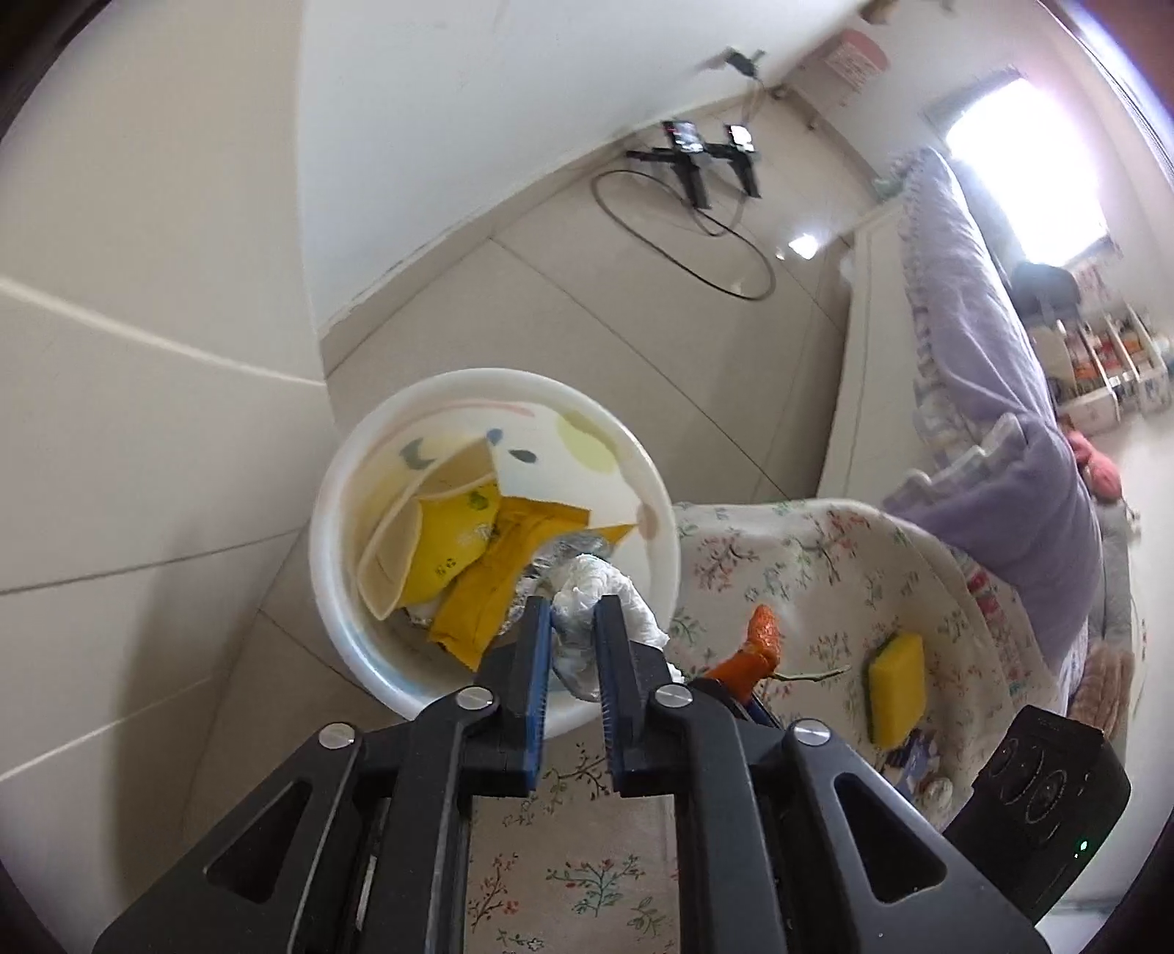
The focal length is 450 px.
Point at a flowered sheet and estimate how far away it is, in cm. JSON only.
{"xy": [808, 573], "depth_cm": 28.2}
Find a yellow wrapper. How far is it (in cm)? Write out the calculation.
Pixel: (484, 580)
Edges: (441, 644), (550, 503)
Apparent size = √((550 - 441)² + (644 - 503)²) = 178 px
Actual size ≈ 12.8 cm
Depth = focal length × actual size / apparent size = 450 × 12.8 / 178 = 32.4 cm
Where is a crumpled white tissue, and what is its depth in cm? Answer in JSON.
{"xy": [587, 588], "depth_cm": 12.9}
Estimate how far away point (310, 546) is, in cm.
18.3
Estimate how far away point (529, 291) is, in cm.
64.3
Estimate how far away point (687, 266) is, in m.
0.81
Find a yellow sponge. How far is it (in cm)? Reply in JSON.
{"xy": [894, 682], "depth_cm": 27.2}
